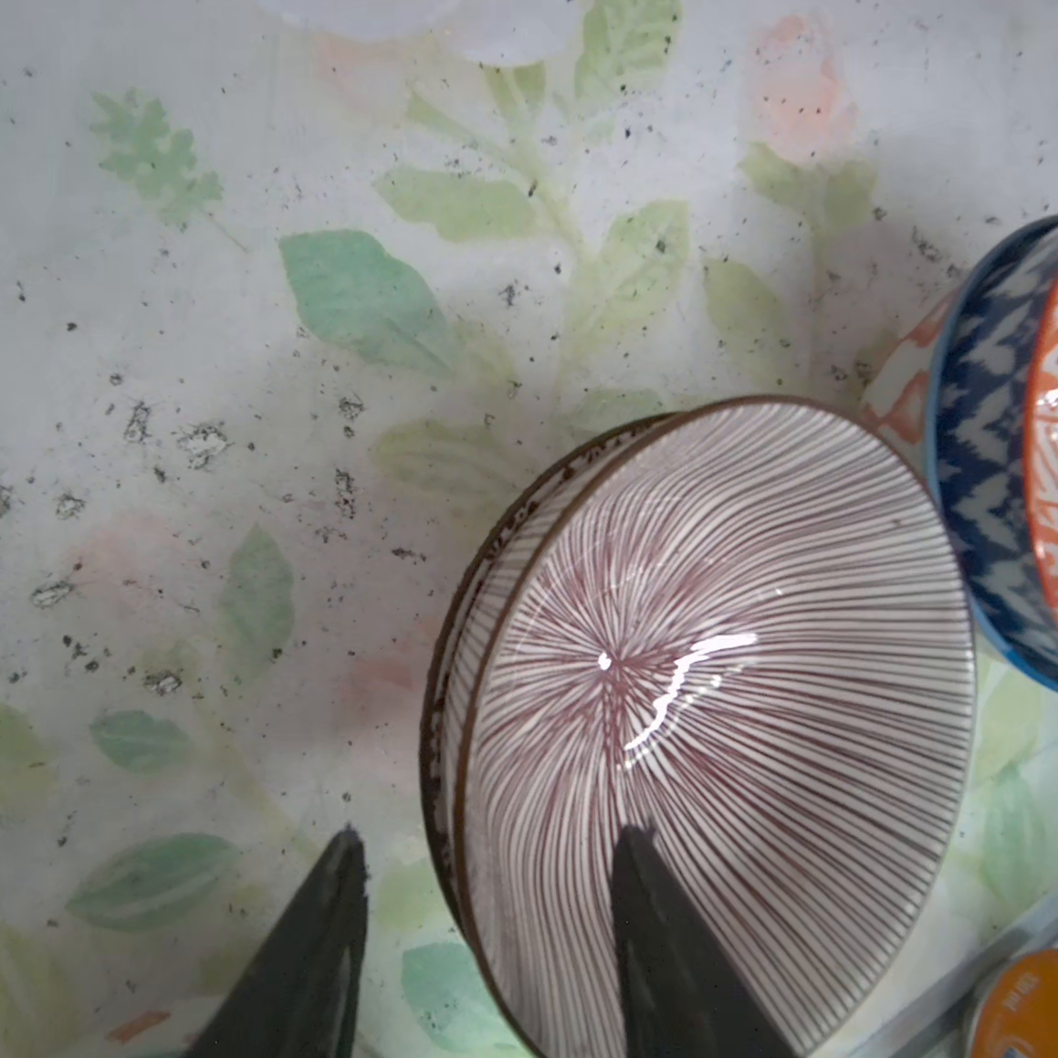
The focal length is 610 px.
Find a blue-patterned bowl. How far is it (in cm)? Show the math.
Pixel: (972, 434)
Edges: (997, 246), (1022, 671)
Apparent span = √((1022 - 997)² + (671 - 246)²) = 426 px
True span ≈ 9.6 cm
Distance = focal length · true span / apparent span = 610 · 9.6 / 426 = 13.7 cm
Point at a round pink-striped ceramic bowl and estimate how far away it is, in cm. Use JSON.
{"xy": [723, 681], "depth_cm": 15.7}
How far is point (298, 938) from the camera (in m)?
0.070
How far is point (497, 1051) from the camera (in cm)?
17.0
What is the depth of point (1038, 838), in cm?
22.1
